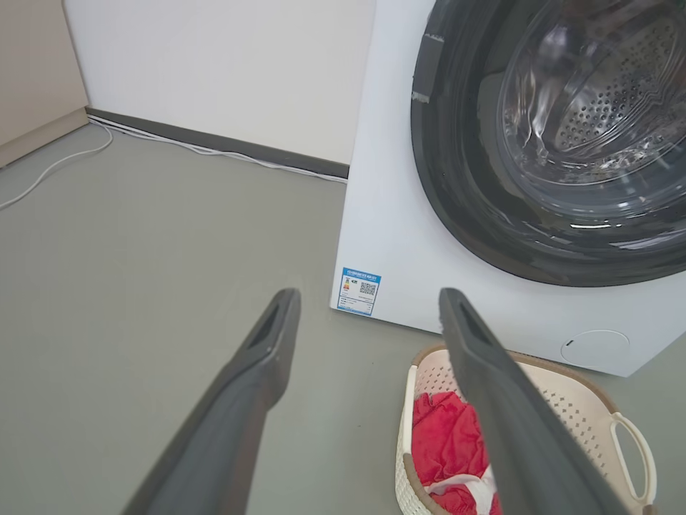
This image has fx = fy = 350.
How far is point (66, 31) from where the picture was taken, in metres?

About 0.966 metres from the camera.

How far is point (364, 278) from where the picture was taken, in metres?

About 0.604 metres from the camera.

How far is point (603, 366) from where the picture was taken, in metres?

About 0.617 metres from the camera.

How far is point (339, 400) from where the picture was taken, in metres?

About 0.569 metres from the camera.

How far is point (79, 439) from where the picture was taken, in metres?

About 0.502 metres from the camera.

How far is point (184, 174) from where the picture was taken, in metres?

About 1.024 metres from the camera.

